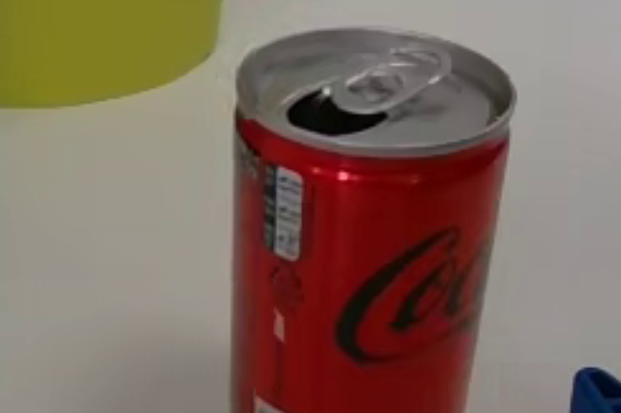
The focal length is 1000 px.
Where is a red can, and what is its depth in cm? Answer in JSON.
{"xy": [366, 201], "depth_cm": 17.2}
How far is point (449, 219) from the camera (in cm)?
17.6
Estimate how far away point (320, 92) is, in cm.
18.8
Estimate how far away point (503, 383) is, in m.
0.262
